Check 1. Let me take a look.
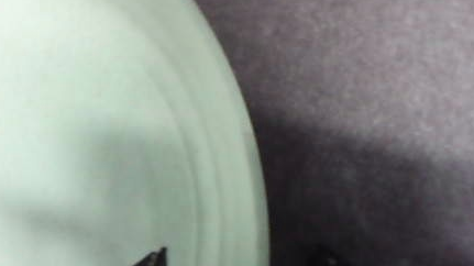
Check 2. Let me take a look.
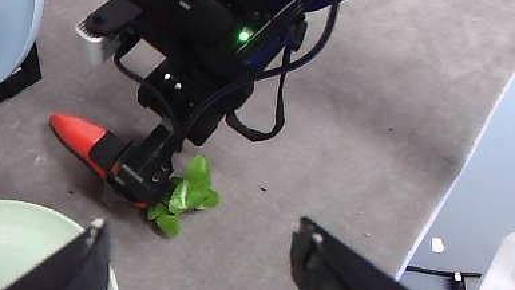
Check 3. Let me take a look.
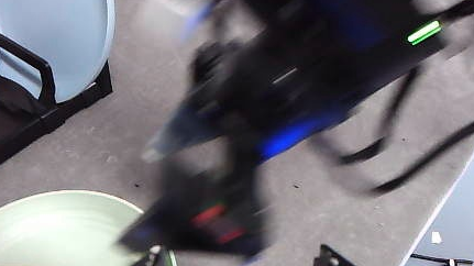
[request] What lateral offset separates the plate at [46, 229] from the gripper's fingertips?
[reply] 7.0 in left.
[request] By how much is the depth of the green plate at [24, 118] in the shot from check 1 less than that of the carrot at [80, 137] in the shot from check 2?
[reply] 14.4 in.
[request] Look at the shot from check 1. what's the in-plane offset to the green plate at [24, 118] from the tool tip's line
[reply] 2.6 in left / 1.2 in up.
